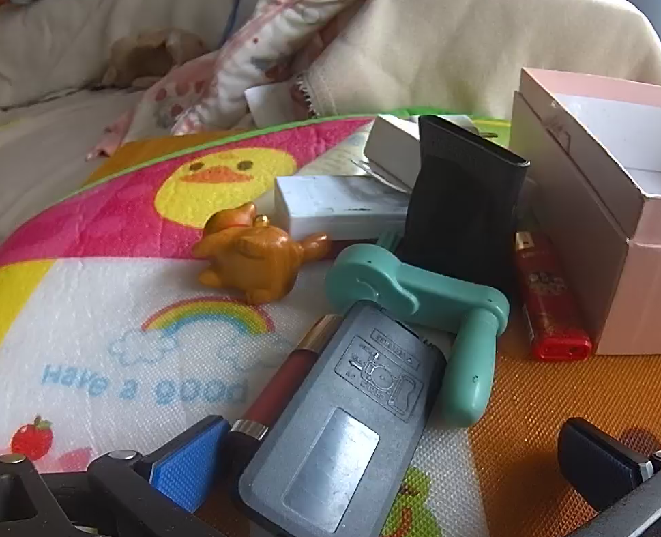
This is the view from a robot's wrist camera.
how far away is the spot at <349, 381> from the camera in this shot
A rough figure will do.
Answer: 15 cm
how far away is the sofa @ <16, 158> from the camera in this shot
A rough figure will do.
Answer: 67 cm
how far away is the spot at <308, 78> from the camera in this shot
A rough figure will do.
Answer: 40 cm
how far away is the spot at <389, 452> from the camera in this shot
A rough figure will do.
Answer: 13 cm
how far away is the spot at <460, 16> from the camera in this shot
A rough figure will do.
Answer: 38 cm
